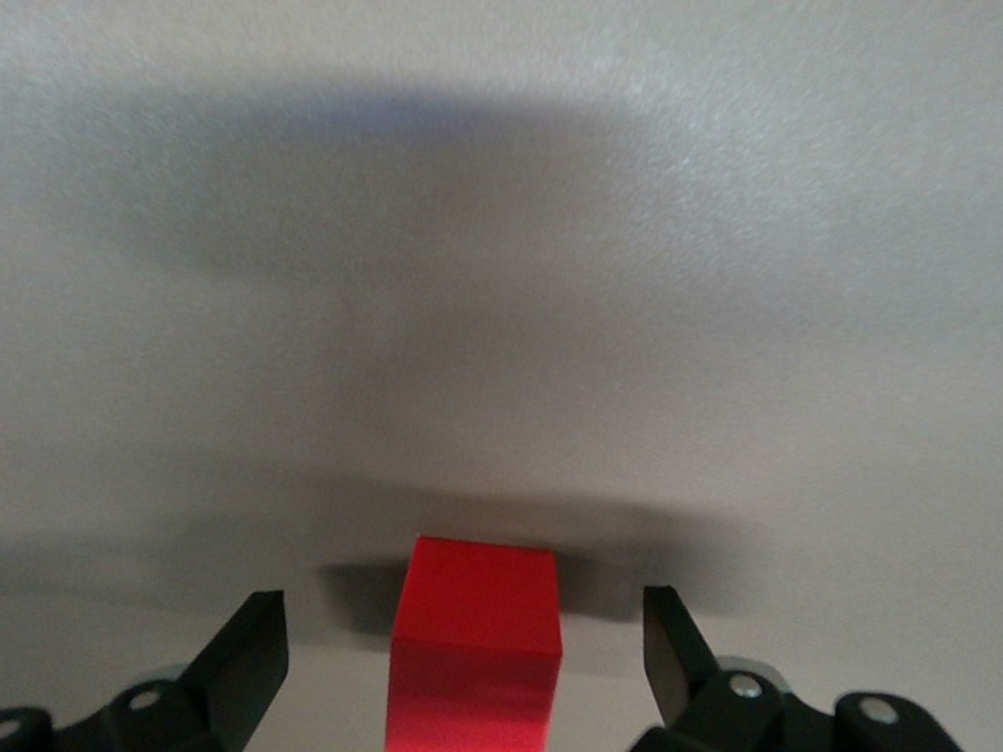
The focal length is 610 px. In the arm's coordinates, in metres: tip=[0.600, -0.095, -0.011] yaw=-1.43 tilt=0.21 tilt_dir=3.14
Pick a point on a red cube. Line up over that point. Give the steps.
Red cube: at (478, 643)
Where the gripper would land: (465, 599)
Gap right in the picture ≈ 0.006 m
Gap up in the picture ≈ 0.014 m (measured in the arm's xy plane; from this camera angle, the point appears below the landing spot)
Picture right, in the arm's axes = (cos(yaw), sin(yaw)) = (cos(-1.43), sin(-1.43)) = (0.140, -0.990)
Picture up, in the arm's axes = (-sin(yaw), cos(yaw)) = (0.990, 0.140)
Move = gap right * picture right + gap up * picture up = 0.006 * (0.140, -0.990) + 0.014 * (0.990, 0.140) = (0.015, -0.004) m
New position = tip + move = (0.600, -0.095) + (0.015, -0.004) = (0.615, -0.099) m
Distance to move = sqrt(0.015^2 + (-0.004)^2) = 0.016 m
Lined up before moving (within 0.02 m)? 0.016 < 0.02, so yes
